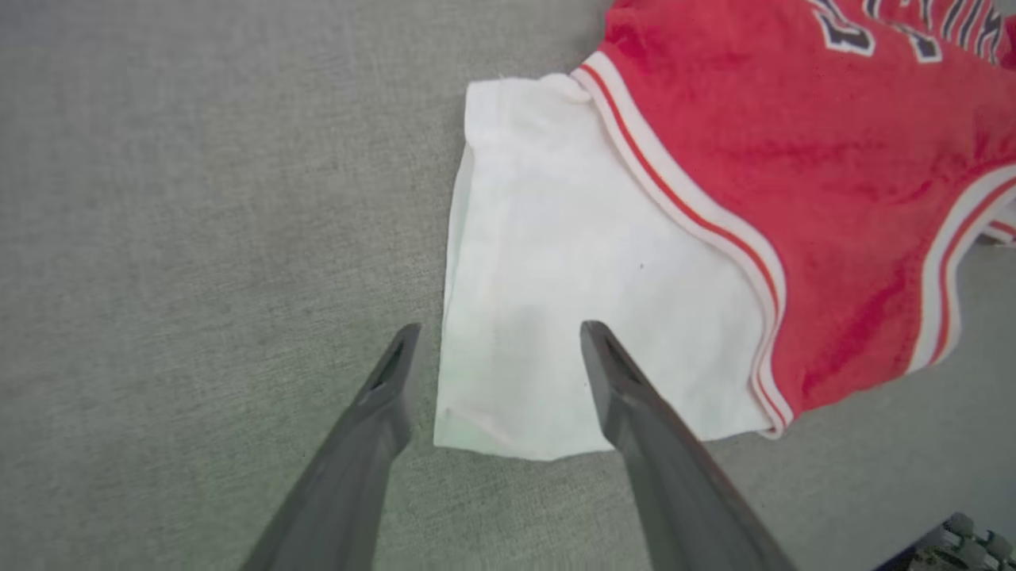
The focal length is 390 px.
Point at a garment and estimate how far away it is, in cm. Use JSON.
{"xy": [569, 252], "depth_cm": 13.6}
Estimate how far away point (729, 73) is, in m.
0.148
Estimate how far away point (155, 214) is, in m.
0.128
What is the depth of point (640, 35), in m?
0.145
